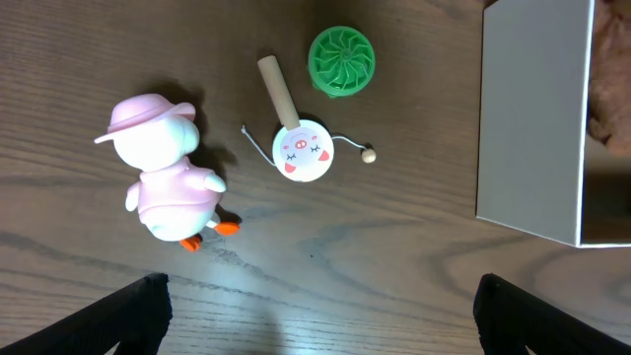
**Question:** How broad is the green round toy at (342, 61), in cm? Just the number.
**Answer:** 5.1

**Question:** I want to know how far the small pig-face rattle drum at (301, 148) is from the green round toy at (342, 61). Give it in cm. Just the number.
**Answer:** 7.3

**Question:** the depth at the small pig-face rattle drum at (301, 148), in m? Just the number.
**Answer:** 0.257

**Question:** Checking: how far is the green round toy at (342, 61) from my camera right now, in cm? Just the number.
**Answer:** 23.8

